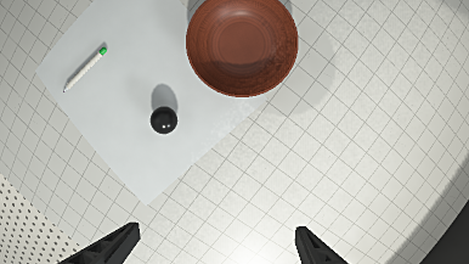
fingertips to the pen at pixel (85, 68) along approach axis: 265mm
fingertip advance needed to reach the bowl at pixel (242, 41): 277mm
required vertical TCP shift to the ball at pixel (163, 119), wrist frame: Up: 41mm
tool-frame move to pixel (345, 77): Right: 168mm, up: 103mm and forward: 288mm
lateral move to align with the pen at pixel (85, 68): Left: 231mm
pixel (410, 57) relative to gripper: Right: 288mm, up: 142mm and forward: 290mm
